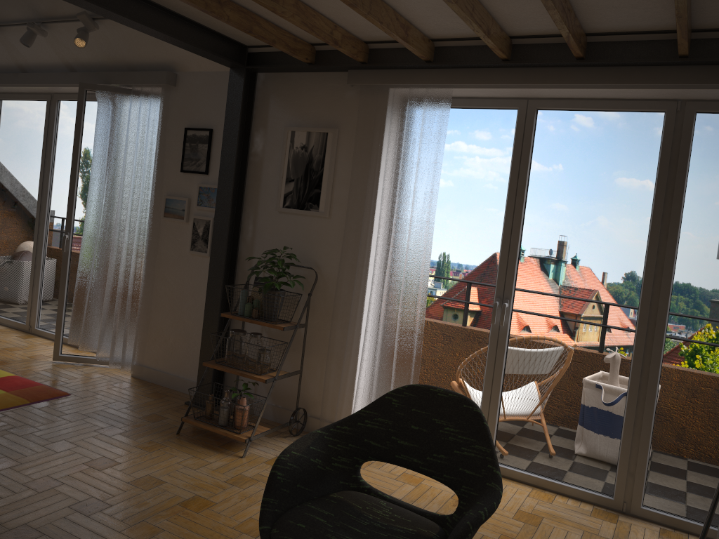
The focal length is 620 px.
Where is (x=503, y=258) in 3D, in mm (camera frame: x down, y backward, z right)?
(93, -3727, 860)

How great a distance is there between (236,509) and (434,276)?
1.80 m

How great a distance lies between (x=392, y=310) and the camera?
3.77 m

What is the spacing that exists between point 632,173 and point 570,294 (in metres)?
0.75

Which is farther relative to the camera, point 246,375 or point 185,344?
point 185,344

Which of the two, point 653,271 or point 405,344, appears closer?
point 653,271

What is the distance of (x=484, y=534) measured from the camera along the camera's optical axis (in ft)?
9.77

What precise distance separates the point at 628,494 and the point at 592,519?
0.90 feet

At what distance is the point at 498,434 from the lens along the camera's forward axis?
3.73 m

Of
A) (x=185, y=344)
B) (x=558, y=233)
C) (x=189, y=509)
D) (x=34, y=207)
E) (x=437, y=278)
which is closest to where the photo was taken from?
(x=189, y=509)

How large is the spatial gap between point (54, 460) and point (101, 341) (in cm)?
174

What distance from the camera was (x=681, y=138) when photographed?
329cm

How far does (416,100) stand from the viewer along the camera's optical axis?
3.72 meters

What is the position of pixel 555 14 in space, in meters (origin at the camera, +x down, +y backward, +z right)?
(-0.96, -2.61, 0.82)

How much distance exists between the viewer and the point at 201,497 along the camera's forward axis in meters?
3.02

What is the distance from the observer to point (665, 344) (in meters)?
3.32

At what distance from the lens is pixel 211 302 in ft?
14.1

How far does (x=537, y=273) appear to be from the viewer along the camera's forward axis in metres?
3.64

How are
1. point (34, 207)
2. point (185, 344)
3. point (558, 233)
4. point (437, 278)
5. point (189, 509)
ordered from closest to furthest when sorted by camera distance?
point (189, 509) < point (558, 233) < point (437, 278) < point (185, 344) < point (34, 207)

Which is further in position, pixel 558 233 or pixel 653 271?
pixel 558 233

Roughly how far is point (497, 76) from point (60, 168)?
4.20 metres

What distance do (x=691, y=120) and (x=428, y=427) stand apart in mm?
2222

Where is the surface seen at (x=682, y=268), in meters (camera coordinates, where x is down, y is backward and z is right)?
(0.13, -3.29, 1.71)
